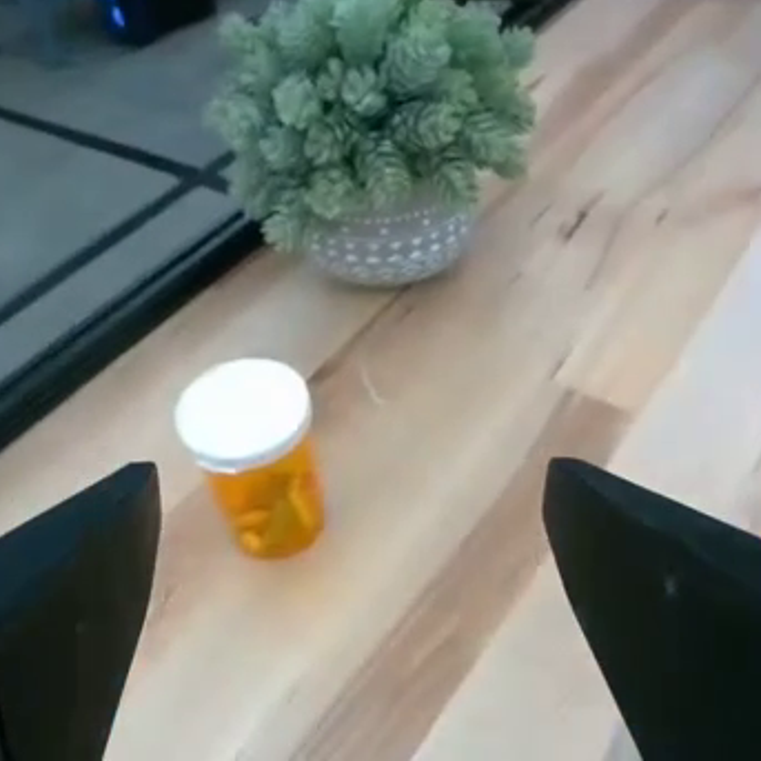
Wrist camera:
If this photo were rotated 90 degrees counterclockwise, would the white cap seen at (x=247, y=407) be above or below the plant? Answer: Below
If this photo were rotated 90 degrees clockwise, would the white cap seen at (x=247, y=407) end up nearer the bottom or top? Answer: Top
